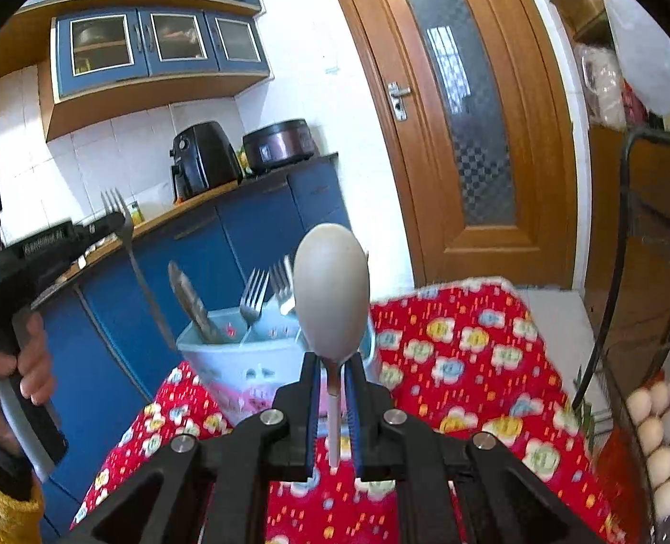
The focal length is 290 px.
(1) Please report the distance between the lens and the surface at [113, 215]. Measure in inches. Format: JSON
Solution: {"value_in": 7.6}
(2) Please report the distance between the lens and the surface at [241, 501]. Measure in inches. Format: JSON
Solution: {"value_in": 1.8}
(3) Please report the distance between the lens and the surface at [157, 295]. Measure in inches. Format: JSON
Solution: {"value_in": 25.4}
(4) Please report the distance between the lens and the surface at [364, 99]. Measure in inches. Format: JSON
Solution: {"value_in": 46.9}
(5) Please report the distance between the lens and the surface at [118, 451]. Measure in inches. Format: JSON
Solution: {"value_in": 10.9}
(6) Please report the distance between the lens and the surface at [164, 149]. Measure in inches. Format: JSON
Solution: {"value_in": 43.3}
